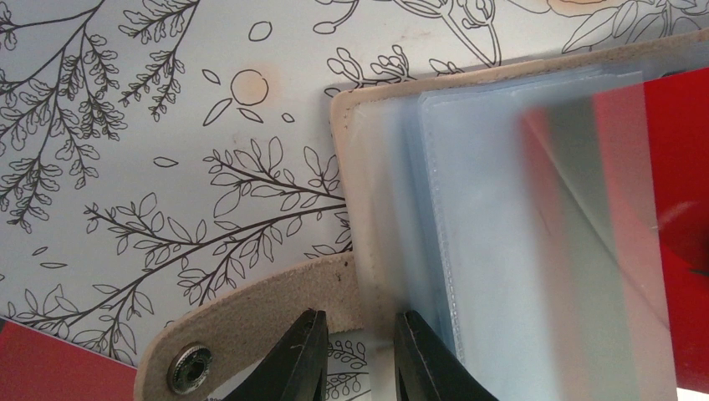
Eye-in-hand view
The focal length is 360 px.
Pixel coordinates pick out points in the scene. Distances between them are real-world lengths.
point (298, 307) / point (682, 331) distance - 11cm
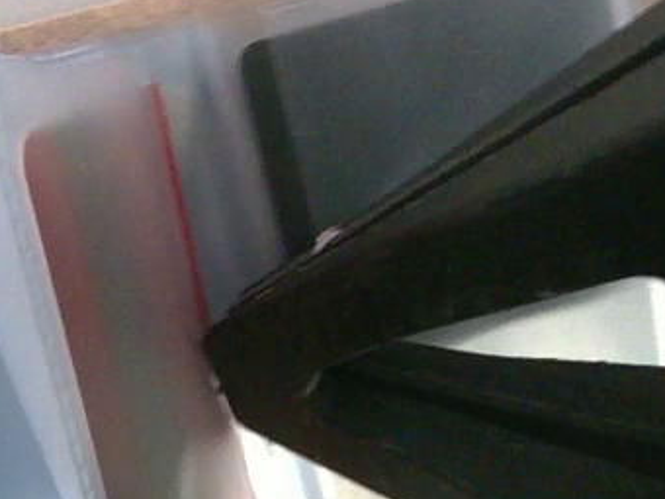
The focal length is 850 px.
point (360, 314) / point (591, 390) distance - 3cm
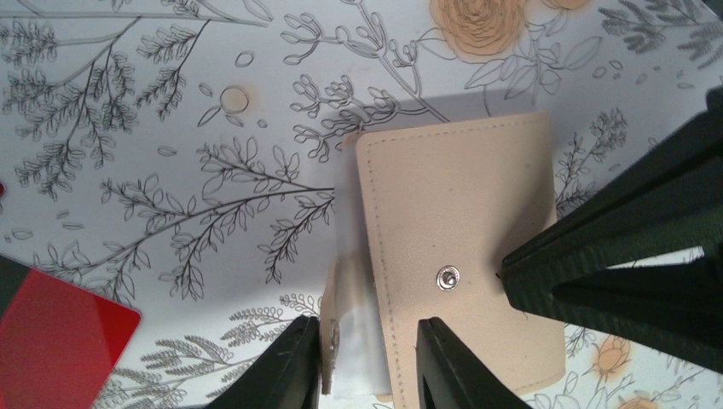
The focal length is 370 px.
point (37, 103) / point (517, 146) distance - 15cm
